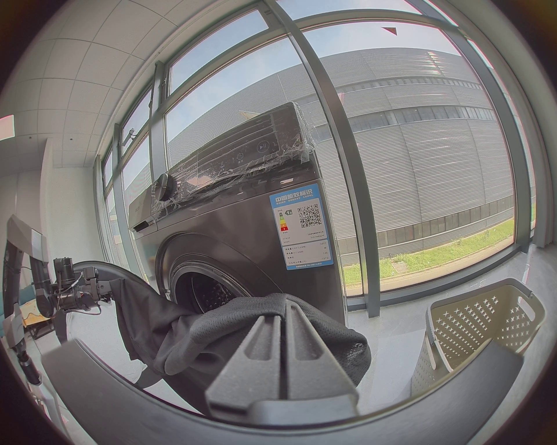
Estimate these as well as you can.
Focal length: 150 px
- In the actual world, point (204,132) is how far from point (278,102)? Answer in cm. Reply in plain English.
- That's roughly 60.1 centimetres.
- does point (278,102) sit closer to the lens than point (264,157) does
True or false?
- False.
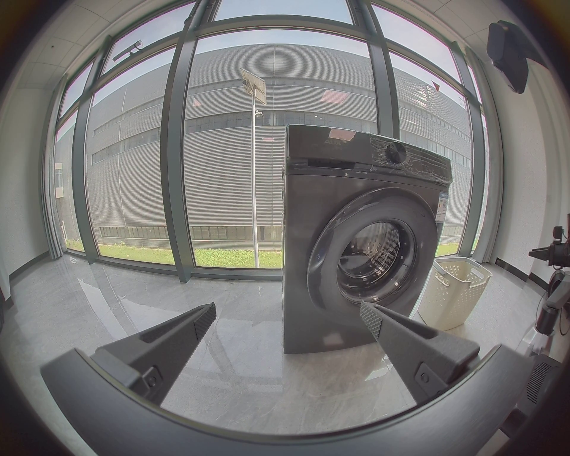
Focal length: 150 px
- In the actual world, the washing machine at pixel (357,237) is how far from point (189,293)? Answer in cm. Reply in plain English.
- That's roughly 105.7 centimetres.
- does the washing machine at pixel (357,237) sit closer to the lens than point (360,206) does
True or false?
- False.
